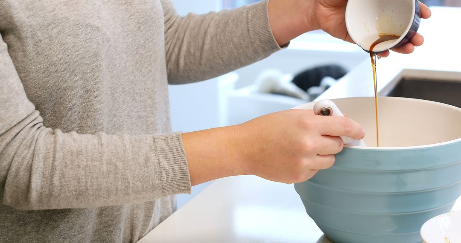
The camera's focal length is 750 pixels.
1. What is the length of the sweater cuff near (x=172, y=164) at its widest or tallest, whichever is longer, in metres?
0.090 metres
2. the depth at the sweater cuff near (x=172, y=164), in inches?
43.5 inches
